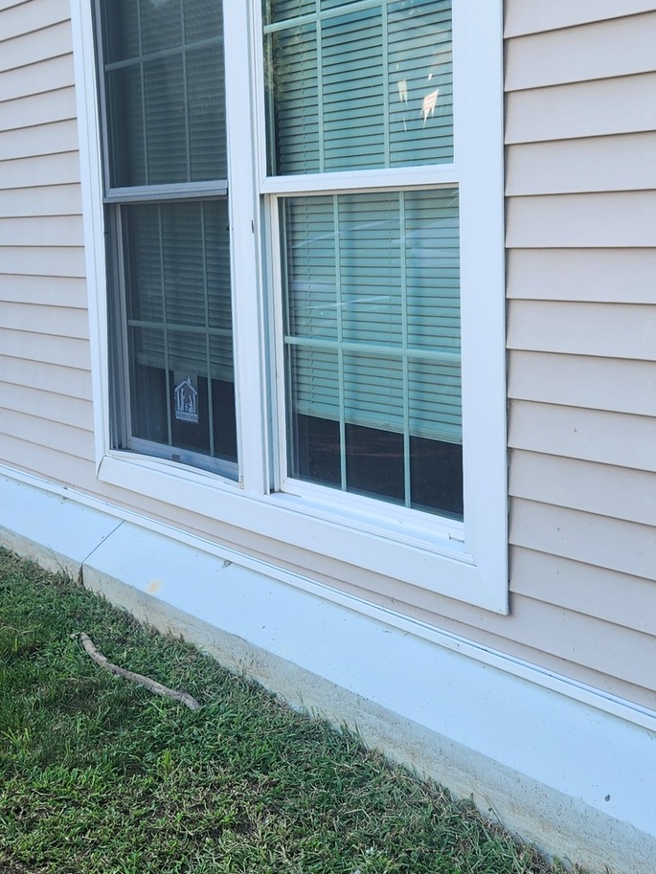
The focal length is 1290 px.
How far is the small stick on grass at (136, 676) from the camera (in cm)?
349.6
